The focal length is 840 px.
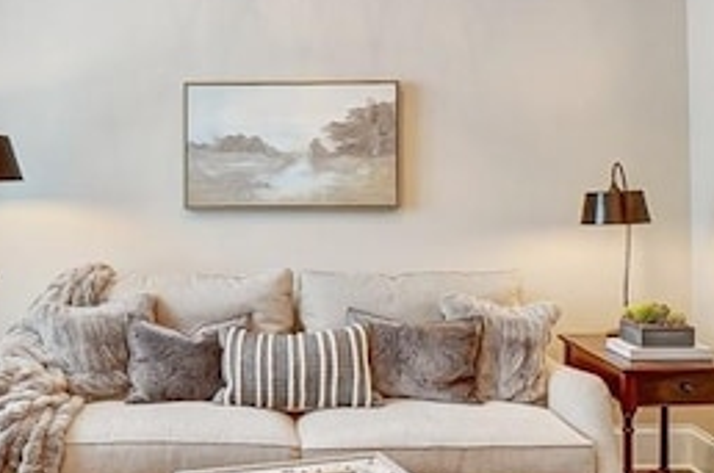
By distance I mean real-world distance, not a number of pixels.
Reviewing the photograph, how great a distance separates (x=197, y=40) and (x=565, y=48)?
161cm

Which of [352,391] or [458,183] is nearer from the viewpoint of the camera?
[352,391]

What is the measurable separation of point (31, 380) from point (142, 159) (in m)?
1.19

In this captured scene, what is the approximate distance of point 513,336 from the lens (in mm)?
3111

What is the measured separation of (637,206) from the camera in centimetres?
327

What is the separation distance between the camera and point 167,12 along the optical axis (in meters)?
3.58

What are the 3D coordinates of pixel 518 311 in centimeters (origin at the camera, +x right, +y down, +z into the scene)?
(59, 27, 319)

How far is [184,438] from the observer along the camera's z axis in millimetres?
2648

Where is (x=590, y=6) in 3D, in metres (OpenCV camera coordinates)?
(1.01, -1.01, 3.73)

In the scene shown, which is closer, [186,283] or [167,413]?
[167,413]

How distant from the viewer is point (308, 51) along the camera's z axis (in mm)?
3630

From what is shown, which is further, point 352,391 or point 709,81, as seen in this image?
point 709,81

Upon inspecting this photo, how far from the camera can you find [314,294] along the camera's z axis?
3.33 m

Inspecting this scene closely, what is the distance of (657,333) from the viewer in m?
3.03

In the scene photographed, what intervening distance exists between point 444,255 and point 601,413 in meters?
1.11

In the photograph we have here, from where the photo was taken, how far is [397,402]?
3031 mm

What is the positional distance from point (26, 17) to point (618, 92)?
8.59ft

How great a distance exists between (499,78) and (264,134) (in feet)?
3.47

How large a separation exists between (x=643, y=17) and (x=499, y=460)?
2115mm

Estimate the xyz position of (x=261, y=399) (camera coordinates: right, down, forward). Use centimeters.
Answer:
(-34, 56, 294)

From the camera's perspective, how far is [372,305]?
129 inches
